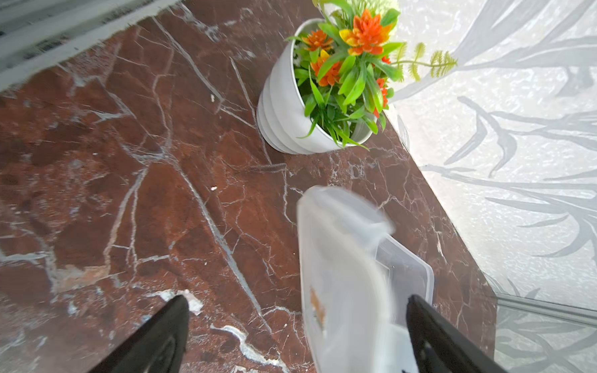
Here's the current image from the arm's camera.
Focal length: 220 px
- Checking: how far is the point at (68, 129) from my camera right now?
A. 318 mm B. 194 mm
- B
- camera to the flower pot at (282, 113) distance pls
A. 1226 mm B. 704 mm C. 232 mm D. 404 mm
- C
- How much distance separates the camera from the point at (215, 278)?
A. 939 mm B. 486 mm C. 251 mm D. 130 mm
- C
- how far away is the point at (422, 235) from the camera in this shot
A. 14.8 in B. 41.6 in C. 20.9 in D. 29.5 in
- C
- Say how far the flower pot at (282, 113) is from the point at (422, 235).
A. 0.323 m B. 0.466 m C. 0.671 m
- B
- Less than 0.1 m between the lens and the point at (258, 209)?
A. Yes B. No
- B
